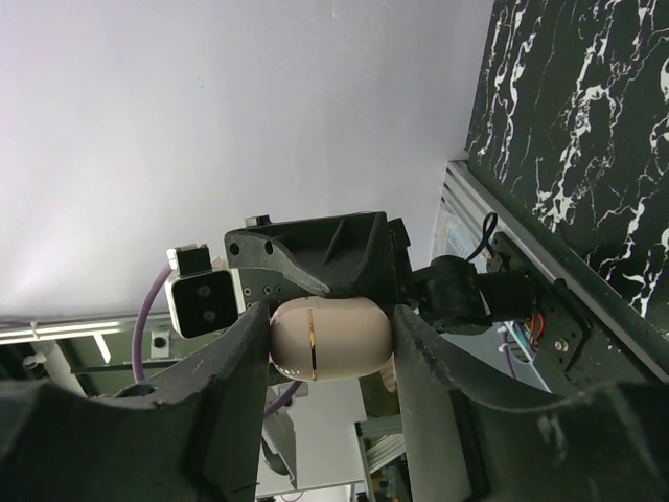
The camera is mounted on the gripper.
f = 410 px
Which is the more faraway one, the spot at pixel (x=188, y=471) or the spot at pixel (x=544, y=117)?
the spot at pixel (x=544, y=117)
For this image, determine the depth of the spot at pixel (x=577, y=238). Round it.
about 43 cm
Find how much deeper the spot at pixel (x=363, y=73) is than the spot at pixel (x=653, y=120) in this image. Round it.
about 29 cm
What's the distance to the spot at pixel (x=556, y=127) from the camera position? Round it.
about 45 cm
